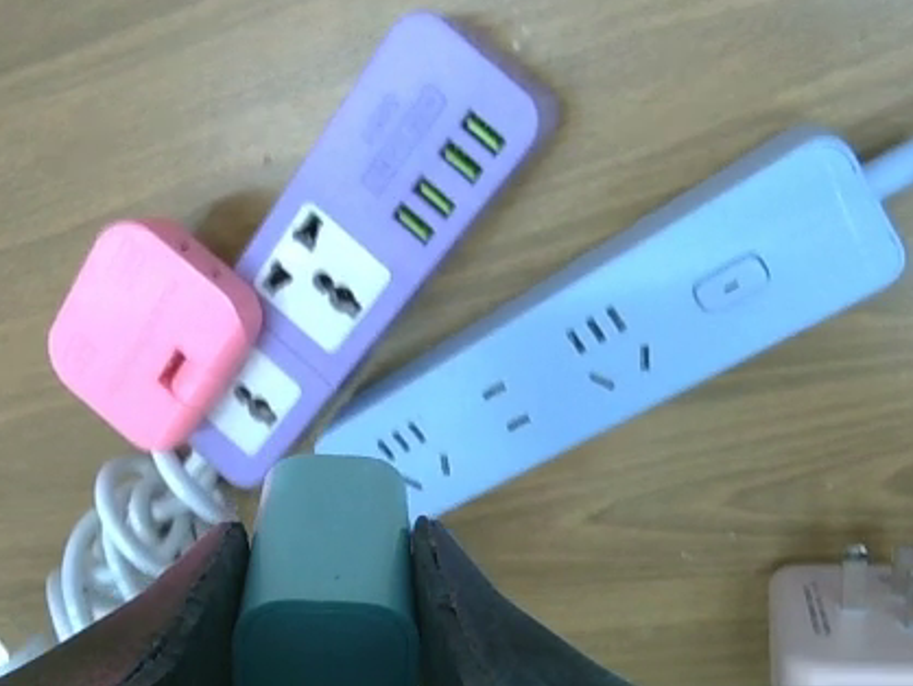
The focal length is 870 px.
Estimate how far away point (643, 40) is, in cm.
23.5
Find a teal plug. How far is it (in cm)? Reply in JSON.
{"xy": [326, 647], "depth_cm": 12.7}
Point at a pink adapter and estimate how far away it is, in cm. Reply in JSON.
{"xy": [156, 326], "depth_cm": 26.6}
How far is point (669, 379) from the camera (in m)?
0.241
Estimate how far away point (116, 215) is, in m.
0.310
